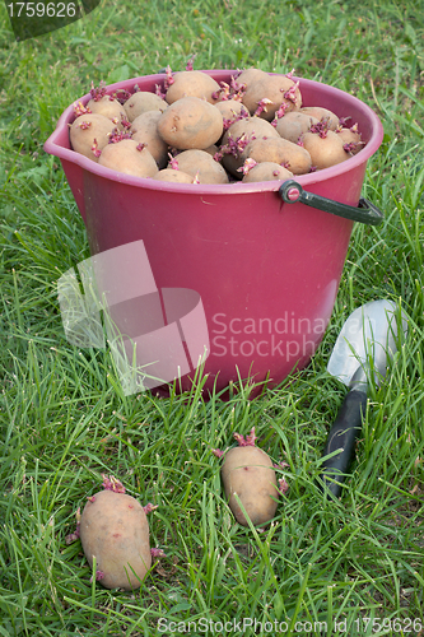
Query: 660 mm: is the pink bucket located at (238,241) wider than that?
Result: No.
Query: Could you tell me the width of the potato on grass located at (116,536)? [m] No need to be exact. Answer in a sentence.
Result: For the potato on grass located at (116,536), the width is 0.05 m.
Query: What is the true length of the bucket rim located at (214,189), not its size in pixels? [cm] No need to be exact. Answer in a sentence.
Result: At full length, the bucket rim located at (214,189) measures close to 28 cm.
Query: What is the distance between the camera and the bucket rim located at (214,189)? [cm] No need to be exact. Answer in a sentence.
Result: Along the camera's viewing axis, the bucket rim located at (214,189) is 67 cm out.
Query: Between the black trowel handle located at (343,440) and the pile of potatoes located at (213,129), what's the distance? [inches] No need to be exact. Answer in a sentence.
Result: In the real scene, the black trowel handle located at (343,440) and the pile of potatoes located at (213,129) are separated by 12 in, point to point.
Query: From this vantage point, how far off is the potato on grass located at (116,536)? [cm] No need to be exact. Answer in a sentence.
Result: The z-distance from the camera to the potato on grass located at (116,536) is 67 cm.
